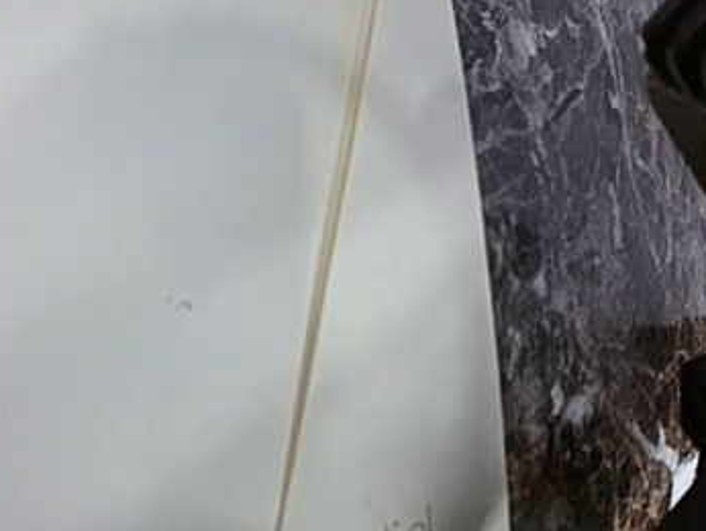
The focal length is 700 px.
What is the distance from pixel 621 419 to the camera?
6.25 inches

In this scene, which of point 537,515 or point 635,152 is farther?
point 635,152

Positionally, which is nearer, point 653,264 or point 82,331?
point 82,331

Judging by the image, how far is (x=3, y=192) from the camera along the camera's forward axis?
0.073m

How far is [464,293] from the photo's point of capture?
0.122 m

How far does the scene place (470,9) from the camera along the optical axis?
0.431 feet

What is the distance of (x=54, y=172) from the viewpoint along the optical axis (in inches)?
3.05

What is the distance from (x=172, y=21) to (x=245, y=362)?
4.7cm

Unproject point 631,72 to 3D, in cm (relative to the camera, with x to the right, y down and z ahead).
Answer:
(7.6, -5.2, 17.6)

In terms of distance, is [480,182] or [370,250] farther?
[480,182]

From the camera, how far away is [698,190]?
0.199m

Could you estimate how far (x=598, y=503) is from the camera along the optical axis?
0.151 meters

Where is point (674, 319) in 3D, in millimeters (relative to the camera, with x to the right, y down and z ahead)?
(89, 15, 181)

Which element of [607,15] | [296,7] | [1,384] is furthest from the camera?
[607,15]

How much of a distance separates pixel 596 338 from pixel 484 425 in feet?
0.147

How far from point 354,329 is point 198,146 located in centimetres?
3.6

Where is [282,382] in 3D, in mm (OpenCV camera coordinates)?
(-10, 16, 96)

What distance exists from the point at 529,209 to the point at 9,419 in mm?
104

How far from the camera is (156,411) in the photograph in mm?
84

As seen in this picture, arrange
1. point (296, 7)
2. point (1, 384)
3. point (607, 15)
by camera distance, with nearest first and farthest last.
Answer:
point (1, 384) → point (296, 7) → point (607, 15)

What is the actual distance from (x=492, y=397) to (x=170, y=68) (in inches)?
3.14

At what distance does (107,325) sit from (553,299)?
3.69 inches

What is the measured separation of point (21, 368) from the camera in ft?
0.240
